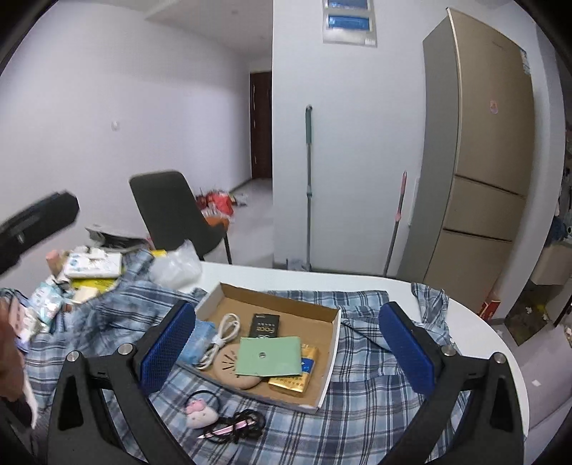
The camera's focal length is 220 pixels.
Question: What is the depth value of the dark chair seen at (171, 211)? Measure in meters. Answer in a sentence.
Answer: The range from the camera to the dark chair seen at (171, 211) is 0.948 meters.

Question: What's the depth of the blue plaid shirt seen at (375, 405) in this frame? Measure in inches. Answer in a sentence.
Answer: The depth of the blue plaid shirt seen at (375, 405) is 8.7 inches.

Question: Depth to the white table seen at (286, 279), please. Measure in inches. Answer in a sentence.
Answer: The white table seen at (286, 279) sits 19.9 inches from the camera.

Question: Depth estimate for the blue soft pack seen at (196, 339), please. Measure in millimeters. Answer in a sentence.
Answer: From the lens, the blue soft pack seen at (196, 339) is about 297 millimeters away.

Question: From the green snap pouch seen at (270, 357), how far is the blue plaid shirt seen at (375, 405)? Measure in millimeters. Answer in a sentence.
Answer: The Euclidean distance from the green snap pouch seen at (270, 357) to the blue plaid shirt seen at (375, 405) measures 172 millimeters.

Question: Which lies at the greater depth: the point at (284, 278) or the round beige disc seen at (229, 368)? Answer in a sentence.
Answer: For the point at (284, 278) versus the round beige disc seen at (229, 368), the deeper object is the point at (284, 278).

